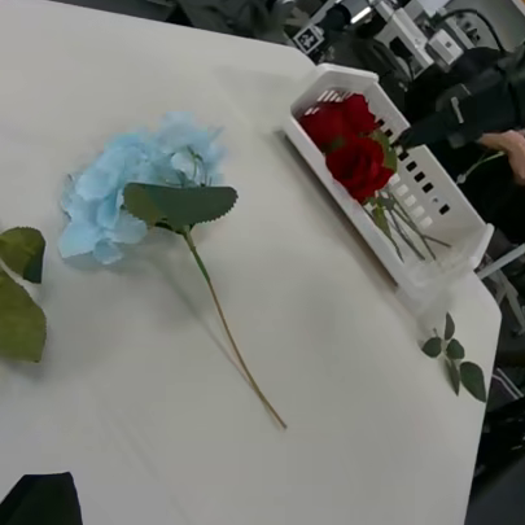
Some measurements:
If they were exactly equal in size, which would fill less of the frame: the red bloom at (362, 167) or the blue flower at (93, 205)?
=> the red bloom
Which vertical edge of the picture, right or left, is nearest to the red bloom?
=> right
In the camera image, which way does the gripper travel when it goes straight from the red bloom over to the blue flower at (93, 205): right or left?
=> left
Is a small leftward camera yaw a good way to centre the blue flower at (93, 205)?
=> yes
